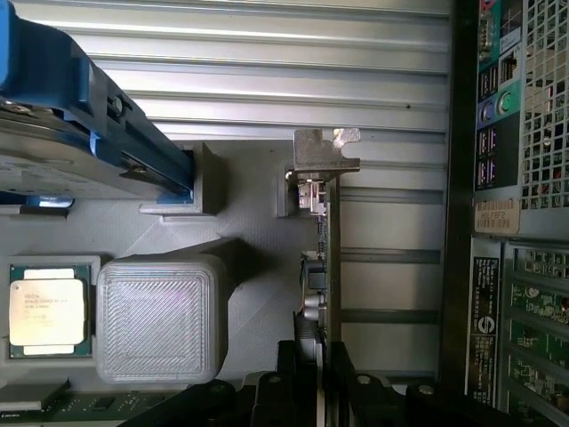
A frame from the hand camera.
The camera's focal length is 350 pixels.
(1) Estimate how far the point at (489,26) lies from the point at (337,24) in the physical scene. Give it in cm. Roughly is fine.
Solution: roughly 9 cm
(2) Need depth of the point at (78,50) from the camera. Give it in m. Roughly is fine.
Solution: roughly 0.07 m
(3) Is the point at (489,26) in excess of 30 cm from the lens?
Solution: nope
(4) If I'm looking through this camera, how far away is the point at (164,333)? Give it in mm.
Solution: roughly 77 mm
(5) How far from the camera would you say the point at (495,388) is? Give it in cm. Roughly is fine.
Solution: roughly 21 cm
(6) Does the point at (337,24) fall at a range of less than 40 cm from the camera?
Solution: yep
